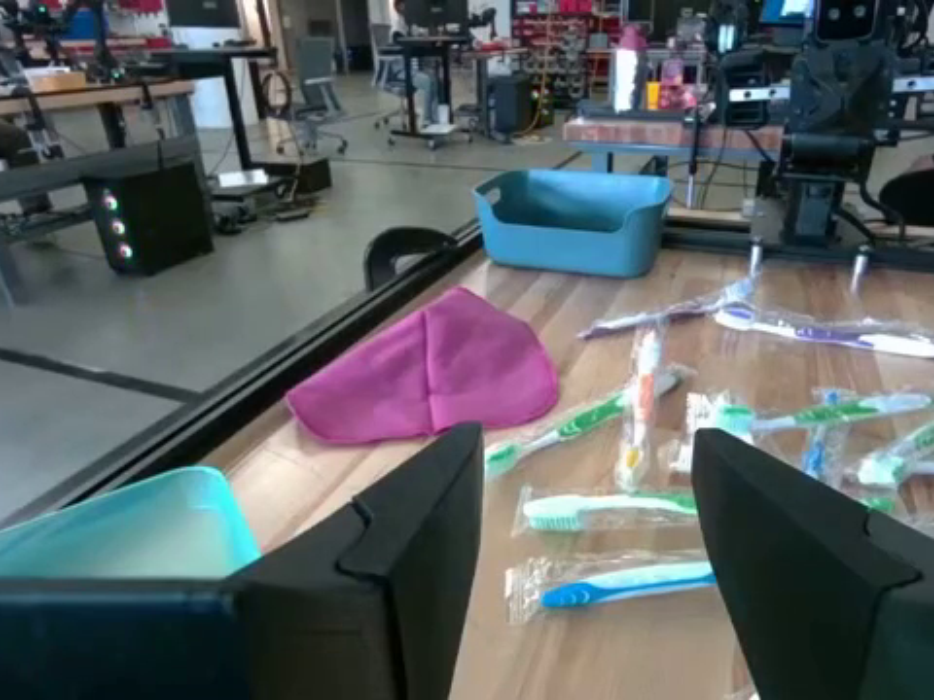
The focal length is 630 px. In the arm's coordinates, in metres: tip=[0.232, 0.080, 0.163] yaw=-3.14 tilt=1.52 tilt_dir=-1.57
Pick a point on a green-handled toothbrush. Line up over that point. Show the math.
Green-handled toothbrush: at (504, 454)
Going straight down, the gripper lands: below the image
Offset right in the image: about -0.032 m
Offset up in the image: about 0.236 m
Image right, in the arm's axes = (cos(yaw), sin(yaw)) = (cos(-3.14), sin(-3.14)) = (-1.000, -0.002)
Image up, in the arm's axes = (-sin(yaw), cos(yaw)) = (0.002, -1.000)
Move = offset right * image right + offset up * image up = -0.032 * (-1.000, -0.002) + 0.236 * (0.002, -1.000) = (0.032, -0.236) m
Target = tip + move = (0.232, 0.080) + (0.032, -0.236) = (0.264, -0.156) m
Distance to move = sqrt(0.032^2 + (-0.236)^2) = 0.238 m
Lined up already (within 0.02 m)? 0.238 >= 0.02, so no
